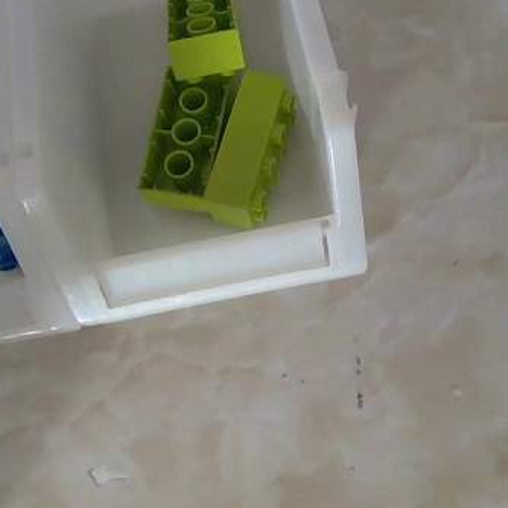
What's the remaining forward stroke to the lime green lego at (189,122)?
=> Approximately 197 mm
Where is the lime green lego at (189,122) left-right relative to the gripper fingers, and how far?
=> 30 mm to the left
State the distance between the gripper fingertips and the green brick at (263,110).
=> Approximately 186 mm
